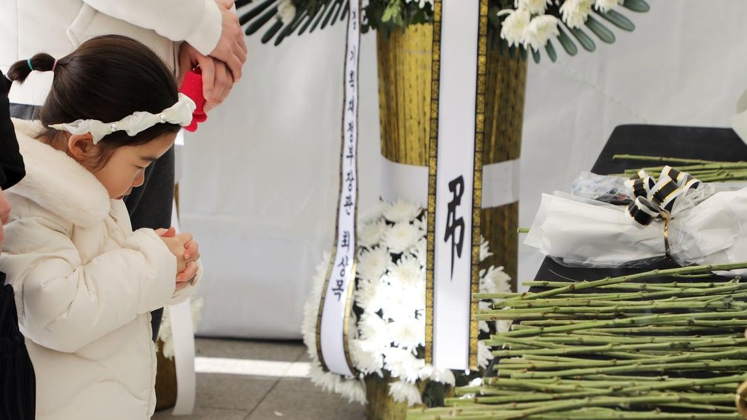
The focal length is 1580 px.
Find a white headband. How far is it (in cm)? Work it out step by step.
Pixel: (133, 120)
Edge pixels: (49, 126), (193, 111)
Size in pixels = √((193 - 49)² + (126 - 111)²) = 145 px
Physical size ≈ 17.8 cm
Distance from the camera = focal length · physical size / size in pixels = 1580 · 17.8 / 145 = 194.0 cm
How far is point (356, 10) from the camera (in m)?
2.94
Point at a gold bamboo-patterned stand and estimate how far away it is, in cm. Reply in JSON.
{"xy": [414, 150], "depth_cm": 303.4}
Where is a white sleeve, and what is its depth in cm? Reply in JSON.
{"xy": [79, 286], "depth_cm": 186.6}
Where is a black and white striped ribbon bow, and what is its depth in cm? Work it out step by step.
Pixel: (658, 194)
Edge pixels: (628, 212), (689, 175)
Size in pixels = √((689 - 628)² + (212 - 175)²) = 71 px
Physical size ≈ 9.3 cm
Distance from the camera = focal length · physical size / size in pixels = 1580 · 9.3 / 71 = 207.0 cm
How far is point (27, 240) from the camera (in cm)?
187.9
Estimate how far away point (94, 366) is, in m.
1.95
